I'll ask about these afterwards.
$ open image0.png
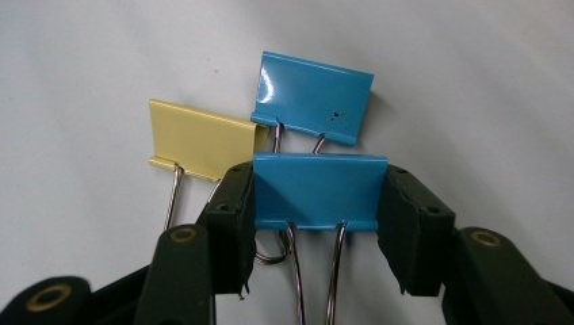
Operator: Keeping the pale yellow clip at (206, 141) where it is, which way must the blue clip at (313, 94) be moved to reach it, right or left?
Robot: left
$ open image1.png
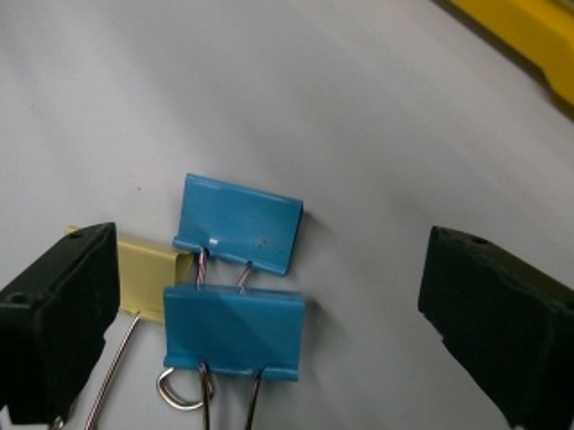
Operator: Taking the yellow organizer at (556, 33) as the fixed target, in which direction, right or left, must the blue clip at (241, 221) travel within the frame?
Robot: right
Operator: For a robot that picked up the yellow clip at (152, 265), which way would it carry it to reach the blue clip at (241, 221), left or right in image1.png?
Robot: right
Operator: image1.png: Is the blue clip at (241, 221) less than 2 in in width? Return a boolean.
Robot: True
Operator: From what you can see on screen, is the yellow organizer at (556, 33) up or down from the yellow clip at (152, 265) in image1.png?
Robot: up
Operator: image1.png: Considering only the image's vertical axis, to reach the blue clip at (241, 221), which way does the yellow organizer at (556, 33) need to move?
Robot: down
